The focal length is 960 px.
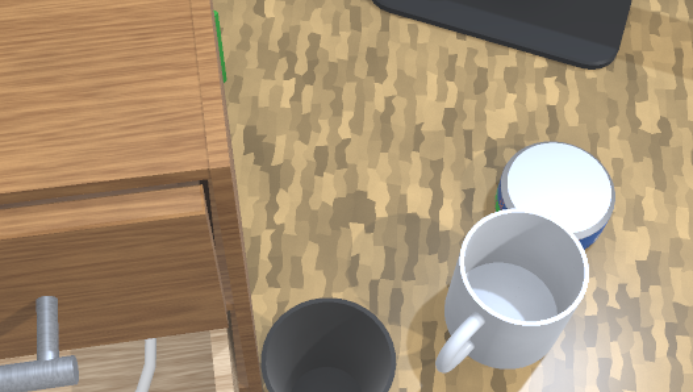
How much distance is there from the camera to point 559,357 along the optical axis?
26.73 inches

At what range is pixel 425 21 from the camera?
2.693ft

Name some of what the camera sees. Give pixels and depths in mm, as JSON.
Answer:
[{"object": "cup", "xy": [328, 367], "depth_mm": 665}, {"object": "mug", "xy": [514, 284], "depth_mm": 701}]

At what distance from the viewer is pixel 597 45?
80.6 cm

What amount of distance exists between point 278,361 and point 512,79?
1.082 feet

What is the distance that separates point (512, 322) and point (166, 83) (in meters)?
0.330

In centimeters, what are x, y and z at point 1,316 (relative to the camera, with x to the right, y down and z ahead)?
(-13.5, 4.7, 37.6)

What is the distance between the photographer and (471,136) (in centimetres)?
76.9

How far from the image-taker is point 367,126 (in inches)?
30.33

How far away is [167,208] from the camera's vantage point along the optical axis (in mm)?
332

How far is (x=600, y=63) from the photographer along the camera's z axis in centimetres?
79.9

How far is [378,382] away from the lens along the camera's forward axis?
613 mm

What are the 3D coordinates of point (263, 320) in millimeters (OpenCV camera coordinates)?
(-59, 89, 686)
